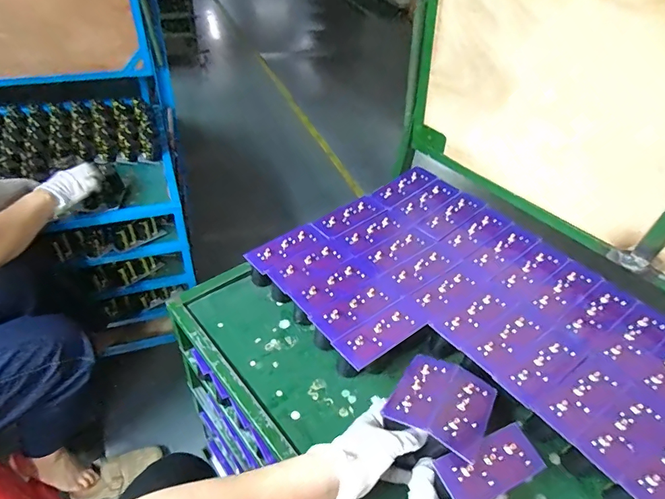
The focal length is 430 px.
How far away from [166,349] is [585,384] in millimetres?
1127

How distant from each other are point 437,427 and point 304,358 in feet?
0.703

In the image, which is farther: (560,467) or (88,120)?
(88,120)

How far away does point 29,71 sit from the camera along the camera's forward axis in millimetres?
1179

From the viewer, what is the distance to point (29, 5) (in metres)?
1.083

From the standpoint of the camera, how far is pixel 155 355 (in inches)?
49.68

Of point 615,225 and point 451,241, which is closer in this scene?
point 615,225

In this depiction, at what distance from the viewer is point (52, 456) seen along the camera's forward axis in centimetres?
91.6

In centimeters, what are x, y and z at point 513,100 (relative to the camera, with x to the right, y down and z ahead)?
(26.2, -21.5, 67.8)

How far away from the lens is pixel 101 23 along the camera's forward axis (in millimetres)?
1177

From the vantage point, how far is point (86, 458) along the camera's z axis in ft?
3.739

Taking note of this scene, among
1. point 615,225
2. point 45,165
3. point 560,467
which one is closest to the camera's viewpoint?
point 560,467

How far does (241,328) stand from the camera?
2.071 feet

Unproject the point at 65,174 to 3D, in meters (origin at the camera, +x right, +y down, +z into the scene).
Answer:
(-0.568, -0.157, 0.883)

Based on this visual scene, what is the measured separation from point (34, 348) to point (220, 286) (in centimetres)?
38.6

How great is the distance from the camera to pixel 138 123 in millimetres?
1206

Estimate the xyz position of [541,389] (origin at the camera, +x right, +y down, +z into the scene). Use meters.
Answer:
(0.261, 0.180, 0.546)

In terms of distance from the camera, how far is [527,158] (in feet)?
2.304

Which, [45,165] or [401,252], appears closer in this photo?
[401,252]

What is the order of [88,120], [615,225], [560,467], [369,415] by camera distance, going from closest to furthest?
1. [369,415]
2. [560,467]
3. [615,225]
4. [88,120]

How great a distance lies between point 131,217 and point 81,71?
0.545m

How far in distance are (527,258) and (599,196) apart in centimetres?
13.1

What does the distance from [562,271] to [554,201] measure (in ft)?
0.359
